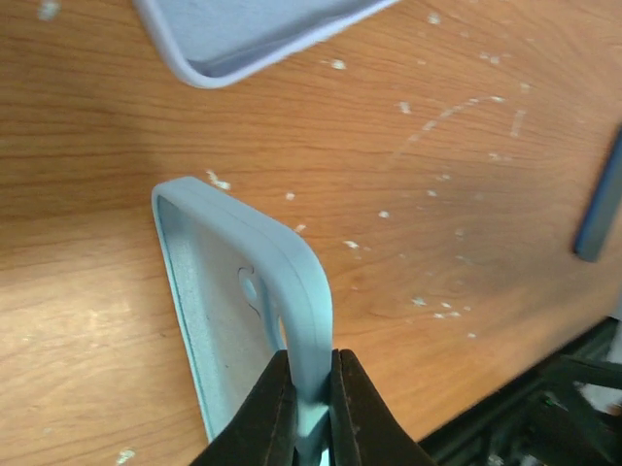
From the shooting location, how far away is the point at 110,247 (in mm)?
126

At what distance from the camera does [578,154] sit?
345mm

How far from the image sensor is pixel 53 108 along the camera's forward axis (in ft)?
0.35

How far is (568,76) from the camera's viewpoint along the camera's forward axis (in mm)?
294

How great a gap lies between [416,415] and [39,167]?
0.928ft

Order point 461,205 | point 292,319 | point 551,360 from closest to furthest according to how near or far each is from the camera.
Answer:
point 292,319 → point 461,205 → point 551,360

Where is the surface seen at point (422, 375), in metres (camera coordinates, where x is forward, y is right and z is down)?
(0.274, 0.083, 0.102)

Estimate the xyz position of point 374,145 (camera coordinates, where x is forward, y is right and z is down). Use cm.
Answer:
(18.7, 3.3, -4.4)

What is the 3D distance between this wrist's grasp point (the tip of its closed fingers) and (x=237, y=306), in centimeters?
3.1

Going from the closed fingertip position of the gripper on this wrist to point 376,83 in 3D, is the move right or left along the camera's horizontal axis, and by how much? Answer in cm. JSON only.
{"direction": "right", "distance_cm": 3.1}

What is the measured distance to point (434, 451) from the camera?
0.32 m

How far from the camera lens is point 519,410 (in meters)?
0.40

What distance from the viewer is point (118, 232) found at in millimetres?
126

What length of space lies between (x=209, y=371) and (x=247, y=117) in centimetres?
10.1

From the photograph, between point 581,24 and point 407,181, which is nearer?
point 407,181

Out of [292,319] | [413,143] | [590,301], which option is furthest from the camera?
[590,301]

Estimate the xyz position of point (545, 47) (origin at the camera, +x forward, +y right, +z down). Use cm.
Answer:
(26.2, 16.6, -13.1)

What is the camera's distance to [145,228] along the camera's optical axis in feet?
0.43

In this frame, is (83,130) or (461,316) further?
(461,316)

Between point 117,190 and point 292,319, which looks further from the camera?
point 117,190

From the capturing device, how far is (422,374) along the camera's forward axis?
0.897 ft

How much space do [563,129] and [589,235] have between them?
0.15 meters

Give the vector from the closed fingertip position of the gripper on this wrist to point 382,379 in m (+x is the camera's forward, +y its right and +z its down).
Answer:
(0.148, 0.046, 0.058)

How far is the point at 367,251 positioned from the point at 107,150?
0.13 m

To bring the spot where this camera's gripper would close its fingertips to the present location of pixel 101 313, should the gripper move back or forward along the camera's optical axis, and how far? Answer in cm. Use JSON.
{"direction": "forward", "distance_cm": 3.4}

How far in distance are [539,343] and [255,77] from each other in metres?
0.42

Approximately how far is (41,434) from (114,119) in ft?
0.35
